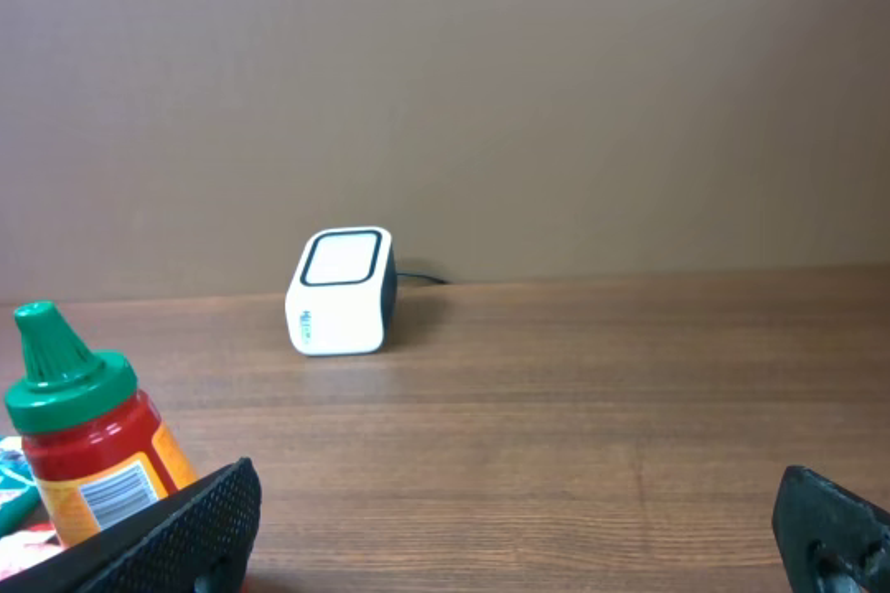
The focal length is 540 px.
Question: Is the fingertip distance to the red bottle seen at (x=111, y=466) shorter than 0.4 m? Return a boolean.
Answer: true

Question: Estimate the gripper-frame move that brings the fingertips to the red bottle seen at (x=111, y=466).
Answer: left 0.160 m, down 0.077 m and forward 0.088 m

